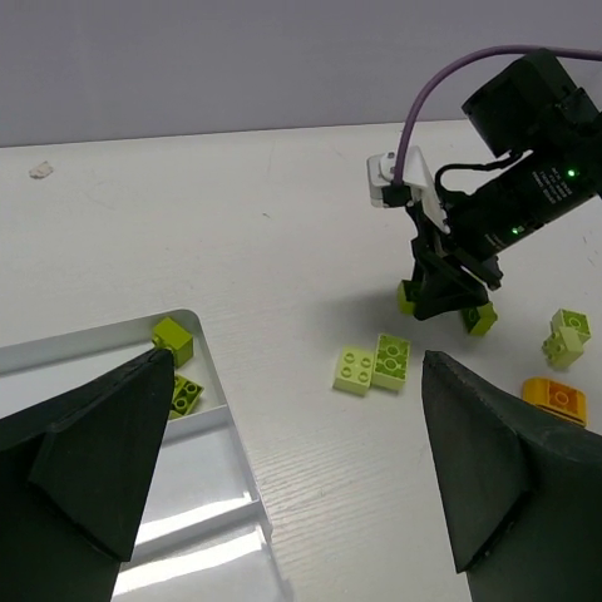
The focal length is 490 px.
Looking at a transparency of this image from its reverse side, is the white tray near (203, 548) to the right or left?
Answer: right
After exchanging the two side halves of this picture, would the right half contain the green brick near (393, 350)?
Answer: no
